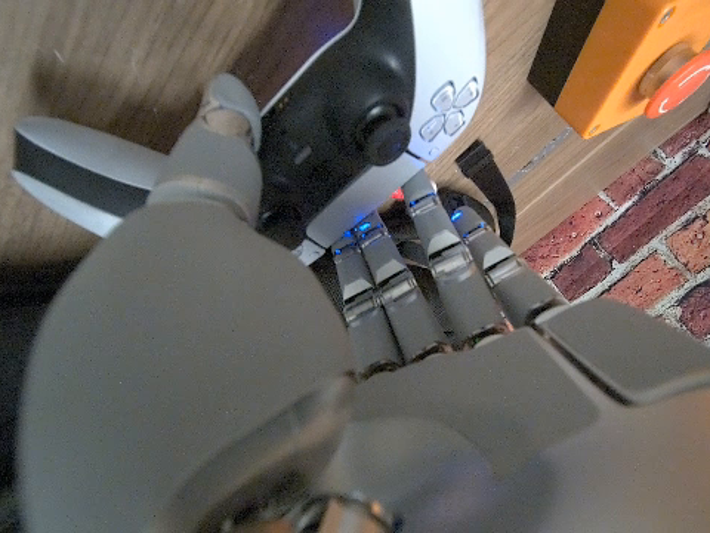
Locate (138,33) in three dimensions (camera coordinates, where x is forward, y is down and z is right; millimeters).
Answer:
(134, -80, -79)

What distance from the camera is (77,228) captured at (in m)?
0.187

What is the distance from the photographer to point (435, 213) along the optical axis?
0.126m

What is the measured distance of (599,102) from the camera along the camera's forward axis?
0.189 m

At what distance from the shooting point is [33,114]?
14.2 cm

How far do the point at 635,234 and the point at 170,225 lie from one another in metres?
0.646

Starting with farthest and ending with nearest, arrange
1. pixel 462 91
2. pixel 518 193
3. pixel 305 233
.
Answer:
pixel 518 193
pixel 305 233
pixel 462 91

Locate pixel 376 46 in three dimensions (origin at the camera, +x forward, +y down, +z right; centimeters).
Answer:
(9.7, -5.9, 0.7)

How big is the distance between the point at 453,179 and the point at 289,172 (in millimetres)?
213

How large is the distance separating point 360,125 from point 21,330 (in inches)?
6.74

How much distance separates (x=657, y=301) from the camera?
457 mm

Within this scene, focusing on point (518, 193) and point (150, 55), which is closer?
point (150, 55)

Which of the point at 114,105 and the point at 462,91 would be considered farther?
the point at 114,105

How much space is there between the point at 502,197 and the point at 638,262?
329 mm

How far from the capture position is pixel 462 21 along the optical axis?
0.308 feet

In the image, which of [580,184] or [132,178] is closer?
[132,178]

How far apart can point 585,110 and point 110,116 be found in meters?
0.258

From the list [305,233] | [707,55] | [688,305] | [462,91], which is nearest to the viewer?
[462,91]

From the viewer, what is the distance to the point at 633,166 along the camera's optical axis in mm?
496

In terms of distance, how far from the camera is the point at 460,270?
0.108 meters

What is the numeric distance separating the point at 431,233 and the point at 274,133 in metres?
0.064

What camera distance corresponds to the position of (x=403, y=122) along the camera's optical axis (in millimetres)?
99

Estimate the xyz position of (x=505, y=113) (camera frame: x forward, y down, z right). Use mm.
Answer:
(256, -114, 122)
